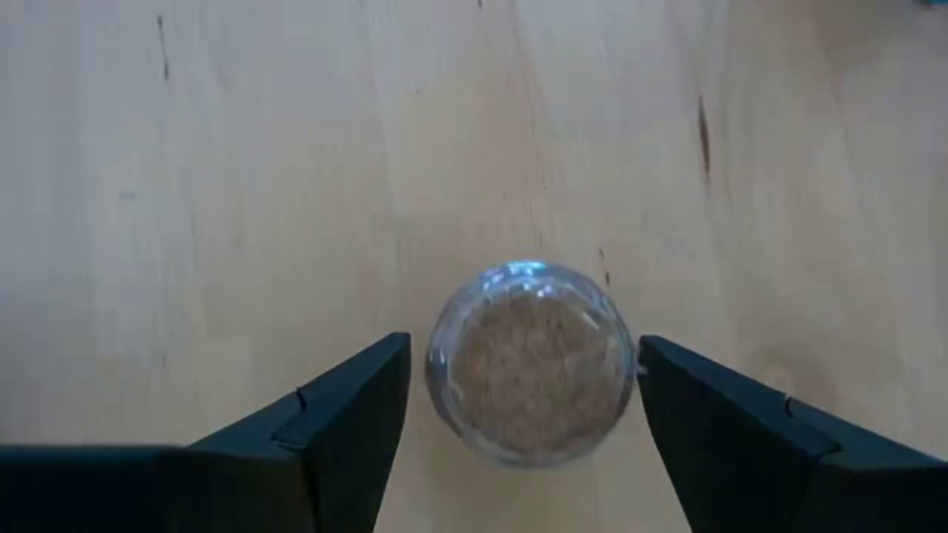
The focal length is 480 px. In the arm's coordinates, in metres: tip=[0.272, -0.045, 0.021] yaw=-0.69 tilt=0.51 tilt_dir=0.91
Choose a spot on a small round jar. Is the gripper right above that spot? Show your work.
Small round jar: pixel (531, 350)
Where the gripper would land: (522, 355)
Error right in the picture: about 0.000 m
Error up in the picture: about 0.001 m
Picture right, in the arm's axes = (cos(yaw), sin(yaw)) = (cos(-0.69), sin(-0.69)) = (0.771, -0.637)
Picture up, in the arm's axes = (-sin(yaw), cos(yaw)) = (0.637, 0.771)
Move = error right * picture right + error up * picture up = 0.000 * (0.771, -0.637) + 0.001 * (0.637, 0.771) = (0.001, 0.001) m
Target = tip + move = (0.272, -0.045) + (0.001, 0.001) = (0.273, -0.044) m
Distance to move = sqrt(0.001^2 + 0.001^2) = 0.001 m
Lined up (within 0.02 m)? 0.001 < 0.02, so yes
